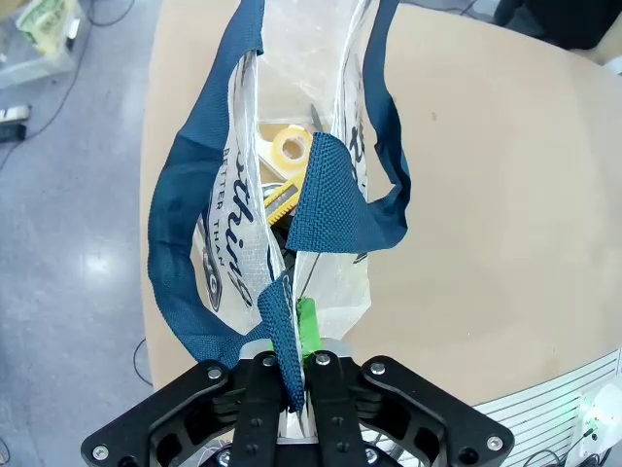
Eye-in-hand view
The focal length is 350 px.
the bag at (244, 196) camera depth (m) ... 0.127
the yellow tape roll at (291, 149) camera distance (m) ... 0.419
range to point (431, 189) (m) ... 0.439
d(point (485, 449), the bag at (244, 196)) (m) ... 0.112
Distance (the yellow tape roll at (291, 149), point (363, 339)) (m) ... 0.249
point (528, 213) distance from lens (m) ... 0.464
